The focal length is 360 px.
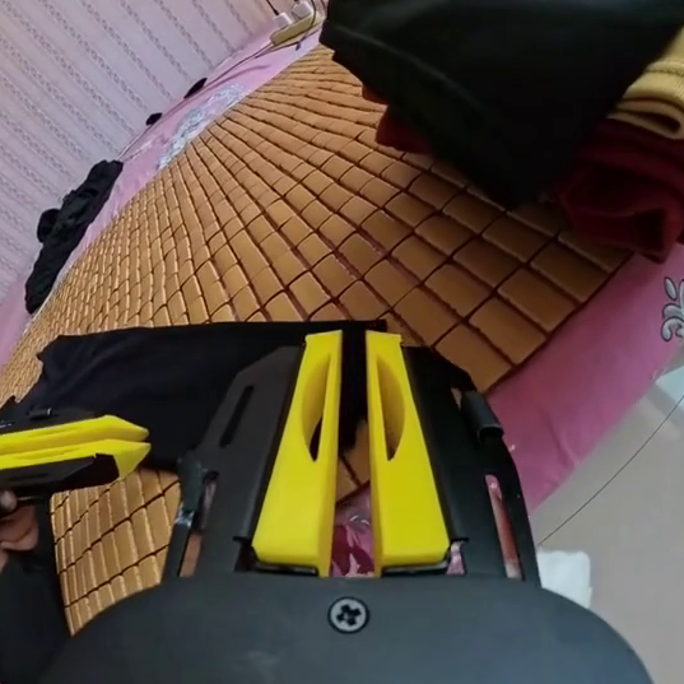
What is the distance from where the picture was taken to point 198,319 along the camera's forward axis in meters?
0.363

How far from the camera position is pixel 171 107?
4.551ft

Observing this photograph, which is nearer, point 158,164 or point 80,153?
point 158,164

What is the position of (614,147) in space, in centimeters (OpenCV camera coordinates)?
(10.7, -7.7, 10.4)

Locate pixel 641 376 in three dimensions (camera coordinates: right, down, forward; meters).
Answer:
(0.190, 0.023, 0.180)

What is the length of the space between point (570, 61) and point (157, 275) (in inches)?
20.77

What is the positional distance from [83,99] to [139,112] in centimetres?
33.1

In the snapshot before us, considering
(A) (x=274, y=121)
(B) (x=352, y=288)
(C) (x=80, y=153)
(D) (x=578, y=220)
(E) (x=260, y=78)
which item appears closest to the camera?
(D) (x=578, y=220)

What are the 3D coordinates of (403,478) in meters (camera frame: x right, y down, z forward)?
(0.013, 0.029, 0.072)

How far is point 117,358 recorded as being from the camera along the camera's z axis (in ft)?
1.321

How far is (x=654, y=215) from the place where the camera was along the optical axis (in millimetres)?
111

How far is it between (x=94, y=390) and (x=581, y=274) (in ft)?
1.718

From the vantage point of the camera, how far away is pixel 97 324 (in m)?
0.536

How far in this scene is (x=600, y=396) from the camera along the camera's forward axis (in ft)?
0.589

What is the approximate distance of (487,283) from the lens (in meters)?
0.216

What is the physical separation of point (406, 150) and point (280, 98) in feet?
1.636

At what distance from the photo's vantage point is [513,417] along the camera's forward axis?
18.5 centimetres

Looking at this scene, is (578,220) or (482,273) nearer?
(578,220)

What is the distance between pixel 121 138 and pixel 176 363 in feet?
6.544

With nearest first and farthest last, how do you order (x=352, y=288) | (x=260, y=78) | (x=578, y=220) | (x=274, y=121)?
1. (x=578, y=220)
2. (x=352, y=288)
3. (x=274, y=121)
4. (x=260, y=78)

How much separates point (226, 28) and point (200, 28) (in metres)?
0.140

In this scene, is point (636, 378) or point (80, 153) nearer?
point (636, 378)

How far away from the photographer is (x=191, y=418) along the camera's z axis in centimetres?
29.3
